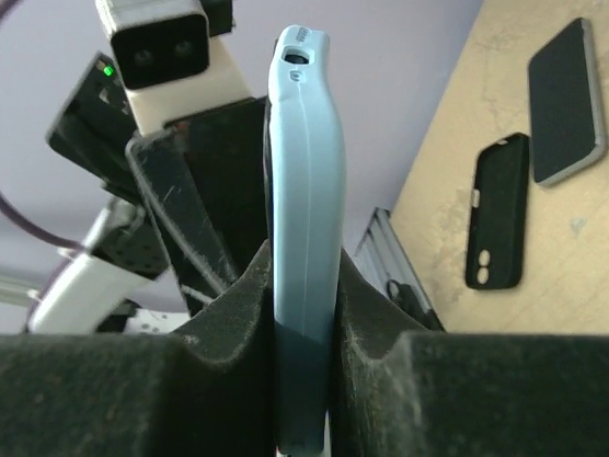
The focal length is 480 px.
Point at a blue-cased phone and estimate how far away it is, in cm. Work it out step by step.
Location: (305, 127)
Edge pixels: (271, 240), (340, 238)
Span in pixels = √((340 - 271)² + (240 - 238)²) = 69 px
Real span ≈ 1.2 cm
Distance from the camera = focal length × real span / span in pixels = 480 × 1.2 / 69 = 8.3 cm
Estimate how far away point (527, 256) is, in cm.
41.5
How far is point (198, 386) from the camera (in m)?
0.046
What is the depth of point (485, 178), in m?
0.500
